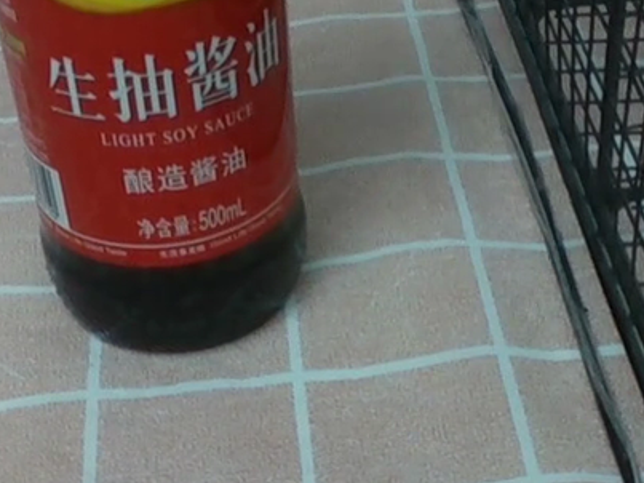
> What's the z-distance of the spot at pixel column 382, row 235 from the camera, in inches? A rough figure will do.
Around 15 inches
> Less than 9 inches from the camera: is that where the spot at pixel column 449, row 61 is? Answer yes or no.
No
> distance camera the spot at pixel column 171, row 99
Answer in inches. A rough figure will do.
Around 12 inches
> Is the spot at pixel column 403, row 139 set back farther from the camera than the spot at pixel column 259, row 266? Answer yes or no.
Yes
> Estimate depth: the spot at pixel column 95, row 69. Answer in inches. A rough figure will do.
Around 12 inches
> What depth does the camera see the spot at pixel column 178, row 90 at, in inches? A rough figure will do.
Around 12 inches
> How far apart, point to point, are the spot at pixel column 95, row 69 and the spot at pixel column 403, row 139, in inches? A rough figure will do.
Around 5 inches
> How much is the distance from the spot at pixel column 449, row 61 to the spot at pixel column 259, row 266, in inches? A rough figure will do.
Around 5 inches
